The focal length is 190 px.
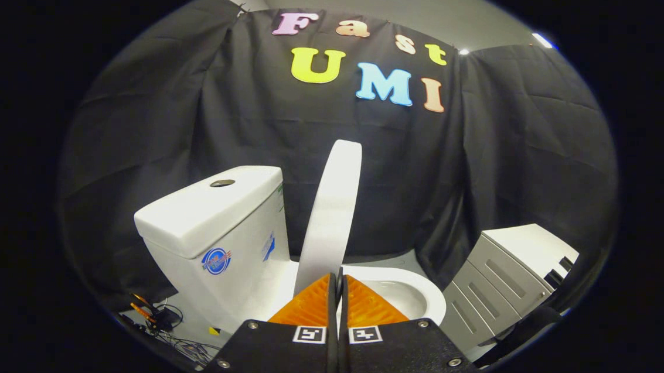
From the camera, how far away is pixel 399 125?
1018 millimetres

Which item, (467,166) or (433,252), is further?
(433,252)

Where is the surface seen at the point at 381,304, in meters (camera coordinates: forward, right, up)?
(0.091, 0.029, -0.080)

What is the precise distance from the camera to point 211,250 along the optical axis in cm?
17.5

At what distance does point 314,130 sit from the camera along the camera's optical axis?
960mm

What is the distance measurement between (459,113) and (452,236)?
0.95 metres

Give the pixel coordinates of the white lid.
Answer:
[333, 212]

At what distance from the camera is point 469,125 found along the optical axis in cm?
94.3

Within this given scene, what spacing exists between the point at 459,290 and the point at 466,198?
72.4cm

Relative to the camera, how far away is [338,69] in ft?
3.01

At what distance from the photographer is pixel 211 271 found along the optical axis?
0.17m

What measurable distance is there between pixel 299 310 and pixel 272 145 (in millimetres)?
957

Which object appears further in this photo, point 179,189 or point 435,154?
point 435,154

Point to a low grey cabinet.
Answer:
[506, 276]

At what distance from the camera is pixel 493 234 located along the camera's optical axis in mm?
399

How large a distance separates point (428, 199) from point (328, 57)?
4.022 feet

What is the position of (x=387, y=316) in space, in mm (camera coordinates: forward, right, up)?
(78, 29, -80)

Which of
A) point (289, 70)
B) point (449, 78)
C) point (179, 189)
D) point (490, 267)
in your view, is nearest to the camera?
point (490, 267)

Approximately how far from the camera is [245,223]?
25.5 cm
